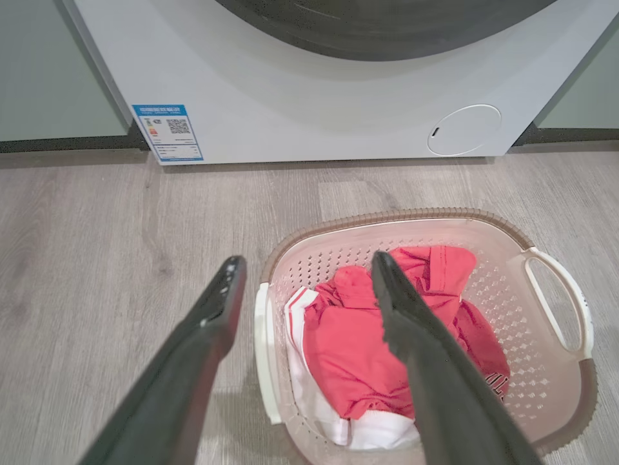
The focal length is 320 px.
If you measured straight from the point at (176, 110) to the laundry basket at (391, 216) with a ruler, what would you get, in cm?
31.6cm
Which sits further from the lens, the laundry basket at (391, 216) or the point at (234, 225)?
the point at (234, 225)
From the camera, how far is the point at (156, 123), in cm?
44.2cm
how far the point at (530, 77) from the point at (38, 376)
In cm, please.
75.6cm
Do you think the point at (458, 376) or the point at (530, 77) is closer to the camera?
the point at (458, 376)
